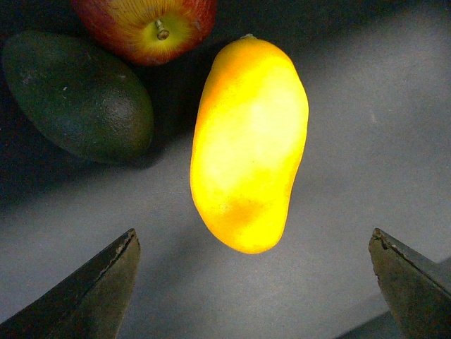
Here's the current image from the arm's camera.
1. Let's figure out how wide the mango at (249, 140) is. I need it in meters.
I'd put it at 0.059 meters.
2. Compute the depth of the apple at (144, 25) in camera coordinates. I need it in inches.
5.5 inches or so.
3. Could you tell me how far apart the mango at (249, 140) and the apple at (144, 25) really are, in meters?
0.078 meters or so.
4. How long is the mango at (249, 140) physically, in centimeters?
Best guess, 11.2 centimeters.
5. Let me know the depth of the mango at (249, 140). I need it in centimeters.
Close to 13.5 centimeters.
